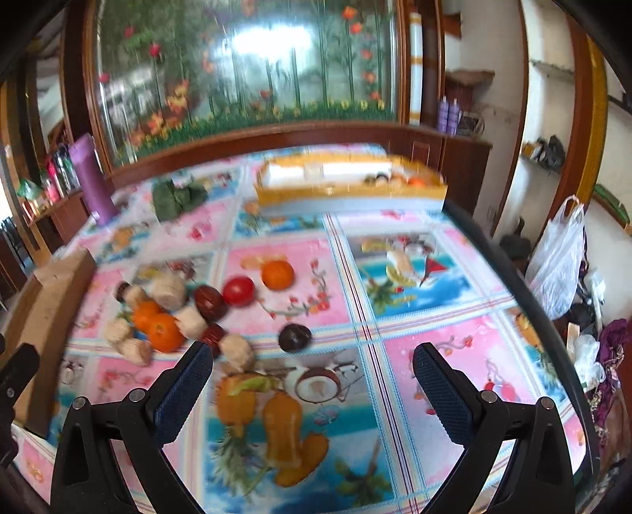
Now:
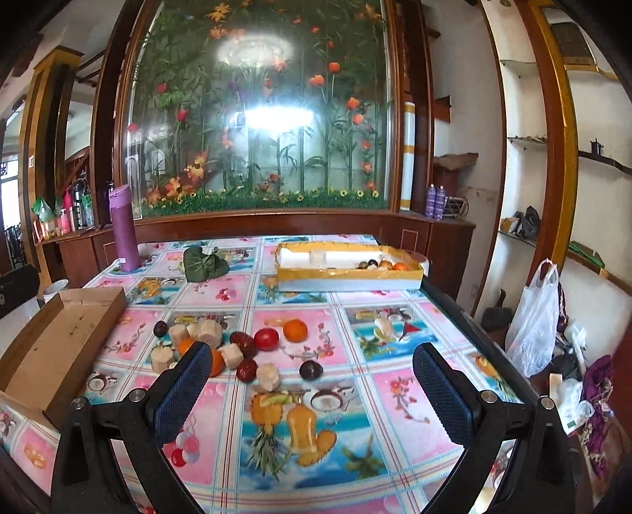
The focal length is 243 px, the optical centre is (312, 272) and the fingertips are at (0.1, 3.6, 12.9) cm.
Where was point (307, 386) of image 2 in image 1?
[291, 361]
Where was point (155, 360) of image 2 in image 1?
[109, 337]
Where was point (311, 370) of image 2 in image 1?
[292, 340]
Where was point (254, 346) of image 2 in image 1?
[223, 303]
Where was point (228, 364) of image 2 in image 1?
[186, 335]
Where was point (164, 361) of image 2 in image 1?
[118, 338]
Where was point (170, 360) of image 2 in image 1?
[126, 336]
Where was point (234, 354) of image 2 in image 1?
[192, 321]
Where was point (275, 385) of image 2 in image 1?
[244, 365]
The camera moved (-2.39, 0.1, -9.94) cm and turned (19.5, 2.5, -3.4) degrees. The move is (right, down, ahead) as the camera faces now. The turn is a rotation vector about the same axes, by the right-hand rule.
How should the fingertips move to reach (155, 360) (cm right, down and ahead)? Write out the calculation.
Match in image 1: (109, 337)
Lens distortion: too large to triangulate
Estimated depth ~ 23.0 cm
Right of the camera ~ -18.5 cm
Down from the camera ~ 10.3 cm
Offset = (right, down, depth) - fingertips = (-18.5, 10.3, 23.0) - (0.1, 3.6, 12.9) = (-18.6, 6.7, 10.1) cm
Would the fingertips close on that exact spot? no
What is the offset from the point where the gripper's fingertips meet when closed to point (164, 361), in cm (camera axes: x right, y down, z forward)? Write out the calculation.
Match in image 1: (118, 338)
Lens distortion: too large to triangulate
Estimated depth ~ 23.5 cm
Right of the camera ~ -17.4 cm
Down from the camera ~ 10.5 cm
Offset = (right, down, depth) - fingertips = (-17.4, 10.5, 23.5) - (0.1, 3.6, 12.9) = (-17.5, 6.9, 10.6) cm
Would the fingertips close on that exact spot? no
